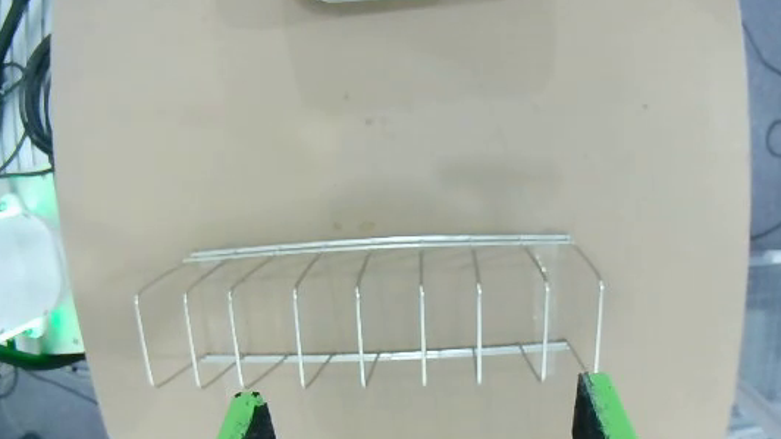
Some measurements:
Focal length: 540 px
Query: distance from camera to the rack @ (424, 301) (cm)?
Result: 41.0 cm.
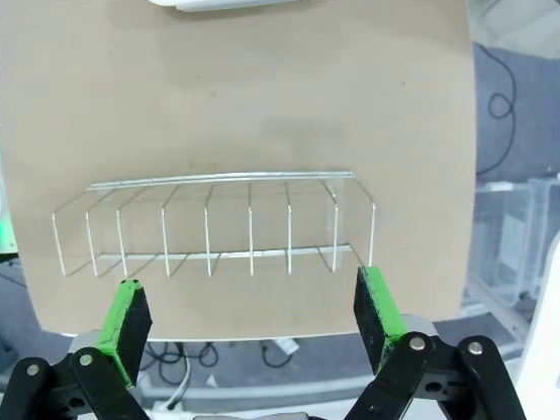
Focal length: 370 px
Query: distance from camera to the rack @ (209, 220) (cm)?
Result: 41.1 cm.
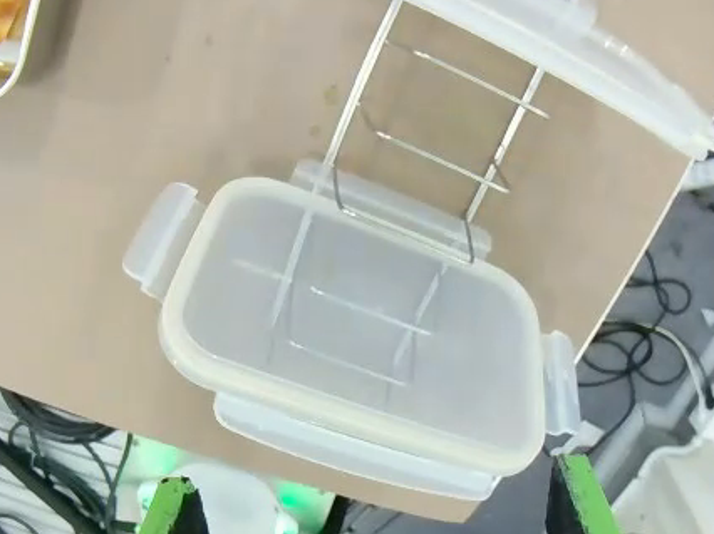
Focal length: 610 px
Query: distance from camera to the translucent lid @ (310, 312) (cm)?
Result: 27.1 cm.
